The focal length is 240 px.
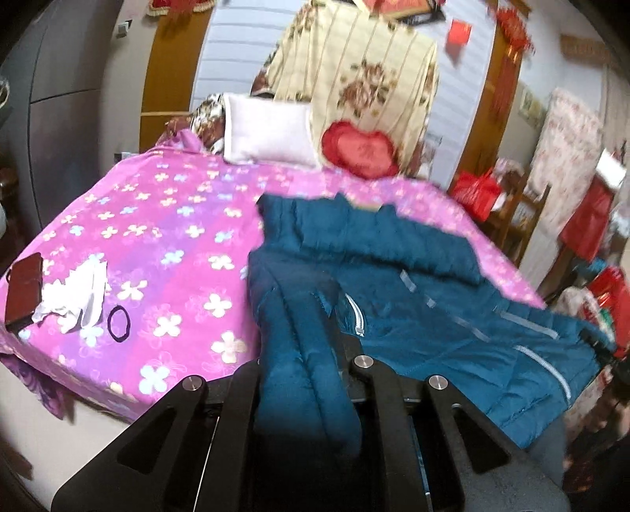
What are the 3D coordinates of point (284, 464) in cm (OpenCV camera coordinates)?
(-0.8, 5.6, 4.7)

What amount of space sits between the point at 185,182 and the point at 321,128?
2.692 ft

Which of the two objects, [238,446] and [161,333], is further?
[161,333]

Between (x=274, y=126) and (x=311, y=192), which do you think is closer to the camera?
(x=311, y=192)

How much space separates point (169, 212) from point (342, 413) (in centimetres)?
52.5

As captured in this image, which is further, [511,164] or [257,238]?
[511,164]

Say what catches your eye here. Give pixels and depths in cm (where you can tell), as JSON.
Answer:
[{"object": "red heart cushion", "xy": [358, 150], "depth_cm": 117.5}, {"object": "dark phone", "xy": [24, 292]}, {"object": "large teal padded jacket", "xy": [414, 284]}, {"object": "white pillow", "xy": [268, 134], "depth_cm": 87.2}, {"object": "black hair tie", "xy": [118, 323]}]

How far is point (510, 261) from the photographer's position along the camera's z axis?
133.5 centimetres

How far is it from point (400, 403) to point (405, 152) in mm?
1397

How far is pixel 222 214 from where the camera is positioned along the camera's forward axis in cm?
49.6

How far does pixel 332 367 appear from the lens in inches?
2.98

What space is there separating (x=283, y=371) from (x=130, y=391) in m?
0.223

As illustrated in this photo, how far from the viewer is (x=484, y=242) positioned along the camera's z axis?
85.0cm

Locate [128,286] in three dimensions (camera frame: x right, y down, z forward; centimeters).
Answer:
(-26.3, 4.1, 27.5)

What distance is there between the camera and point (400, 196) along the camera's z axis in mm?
996

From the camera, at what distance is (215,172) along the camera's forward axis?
26.55 inches

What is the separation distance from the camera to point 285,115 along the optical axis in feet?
3.050

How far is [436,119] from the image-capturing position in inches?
48.45
